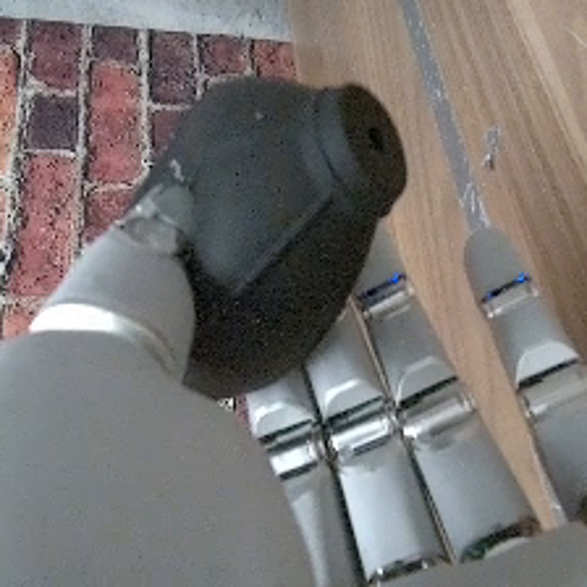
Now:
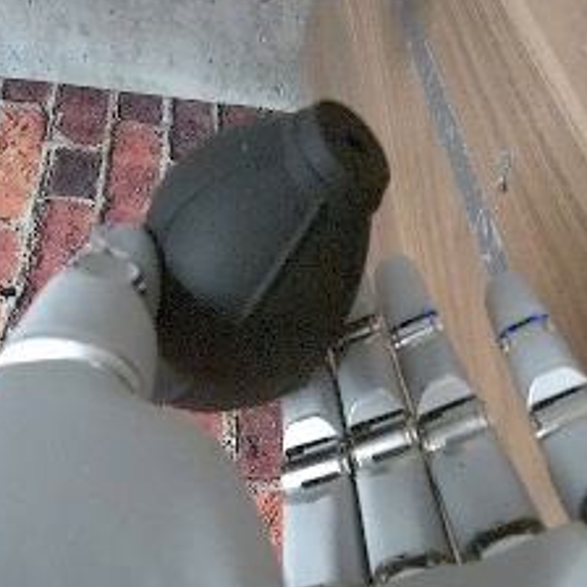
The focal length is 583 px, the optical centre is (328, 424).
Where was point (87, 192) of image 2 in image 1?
[68, 143]
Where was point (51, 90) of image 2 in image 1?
[20, 27]
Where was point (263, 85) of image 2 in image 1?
[243, 9]
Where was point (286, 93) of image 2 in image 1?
[268, 17]
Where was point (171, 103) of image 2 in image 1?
[148, 36]
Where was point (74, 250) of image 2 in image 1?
[59, 207]
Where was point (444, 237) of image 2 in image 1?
[433, 205]
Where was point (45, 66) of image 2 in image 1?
out of view
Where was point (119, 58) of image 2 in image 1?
out of view
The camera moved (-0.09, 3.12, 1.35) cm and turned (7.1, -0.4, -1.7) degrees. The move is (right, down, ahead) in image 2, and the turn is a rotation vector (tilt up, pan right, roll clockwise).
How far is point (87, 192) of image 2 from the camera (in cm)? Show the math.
Same point in image 1: (68, 143)
Lens distortion: small, but non-square pixels can throw off triangulation
Depth ≈ 67.8 cm
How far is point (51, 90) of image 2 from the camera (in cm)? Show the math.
Same point in image 1: (20, 27)
Lens distortion: small, but non-square pixels can throw off triangulation
Depth ≈ 77.4 cm
